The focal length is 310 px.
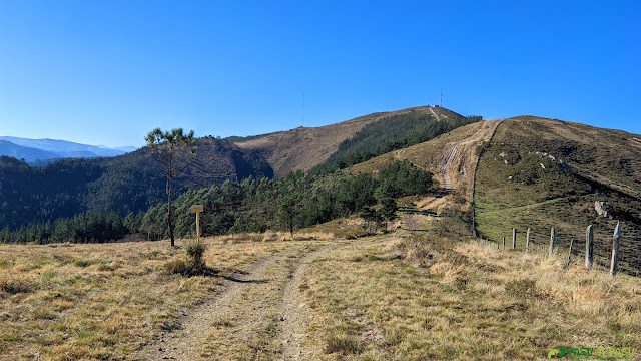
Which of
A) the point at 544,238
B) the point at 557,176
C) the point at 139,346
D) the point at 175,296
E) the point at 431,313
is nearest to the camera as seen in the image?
the point at 139,346

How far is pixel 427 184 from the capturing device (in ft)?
202

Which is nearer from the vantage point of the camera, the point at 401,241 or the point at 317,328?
the point at 317,328

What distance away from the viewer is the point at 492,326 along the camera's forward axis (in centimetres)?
710

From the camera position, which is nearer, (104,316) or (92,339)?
(92,339)

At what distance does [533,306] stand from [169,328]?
31.6 feet

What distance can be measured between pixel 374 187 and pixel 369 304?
172 feet

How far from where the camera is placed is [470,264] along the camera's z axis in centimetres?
1331

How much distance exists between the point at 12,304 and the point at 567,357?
520 inches

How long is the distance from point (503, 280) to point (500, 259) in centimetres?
511

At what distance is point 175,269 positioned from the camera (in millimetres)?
13508

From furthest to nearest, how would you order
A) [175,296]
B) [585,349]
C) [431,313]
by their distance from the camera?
[175,296] > [431,313] > [585,349]

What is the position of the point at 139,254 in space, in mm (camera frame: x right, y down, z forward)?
(-10381, 4227, 17594)

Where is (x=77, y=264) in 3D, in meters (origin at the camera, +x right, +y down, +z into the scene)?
(-11.05, 3.81, 13.95)

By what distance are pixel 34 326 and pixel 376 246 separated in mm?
19751

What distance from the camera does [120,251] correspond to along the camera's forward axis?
19156 mm

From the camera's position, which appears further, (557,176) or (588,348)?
(557,176)

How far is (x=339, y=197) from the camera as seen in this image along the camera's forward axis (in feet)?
205

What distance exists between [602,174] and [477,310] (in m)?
79.6

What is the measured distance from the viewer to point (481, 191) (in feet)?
185

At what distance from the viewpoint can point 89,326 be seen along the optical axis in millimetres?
7441

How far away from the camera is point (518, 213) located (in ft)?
132

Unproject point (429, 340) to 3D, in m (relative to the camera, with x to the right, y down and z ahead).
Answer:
(2.33, 3.43, 6.58)
